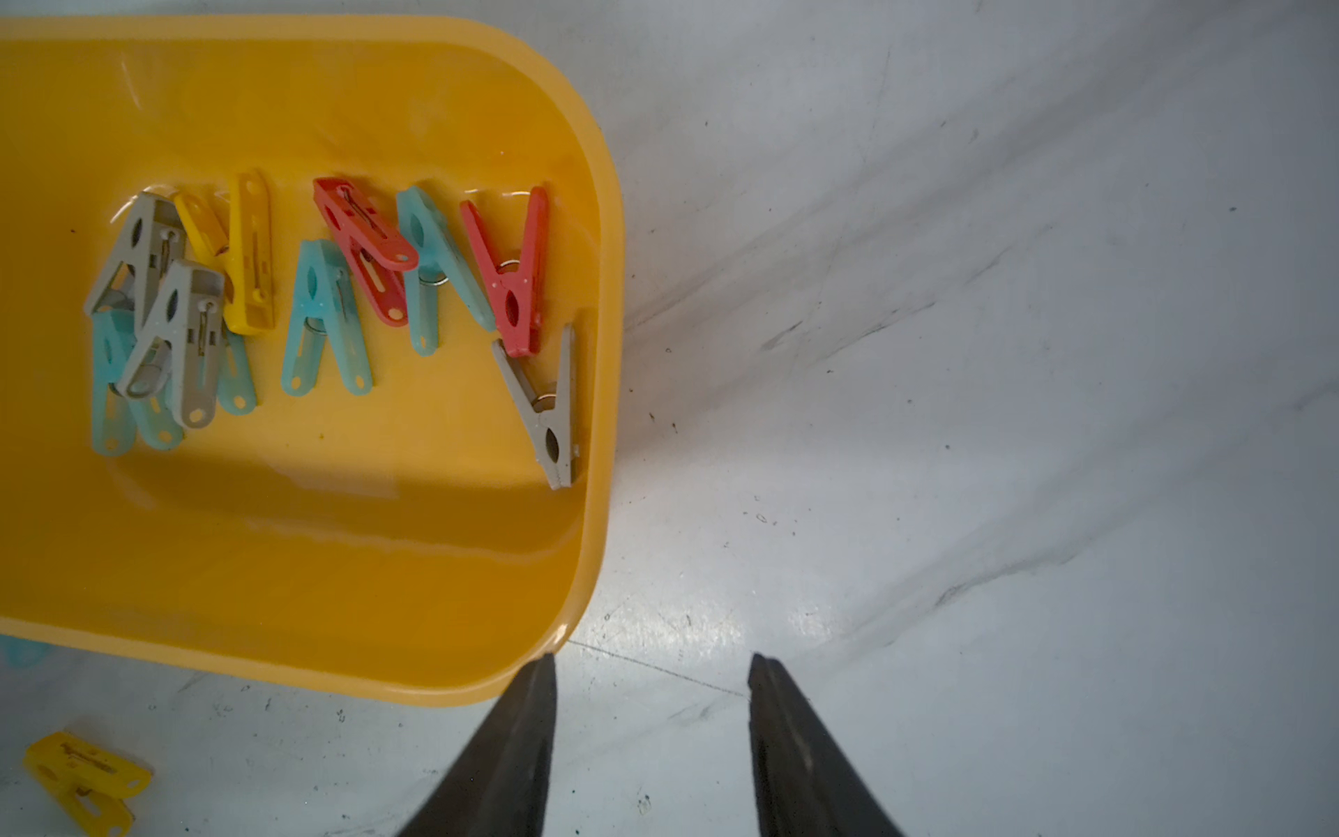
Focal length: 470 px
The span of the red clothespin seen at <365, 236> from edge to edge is twenty-two millimetres.
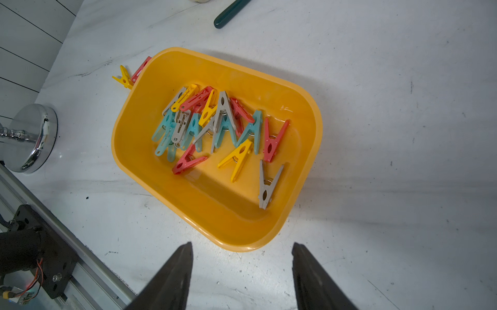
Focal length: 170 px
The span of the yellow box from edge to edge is one hundred sixty-seven millimetres.
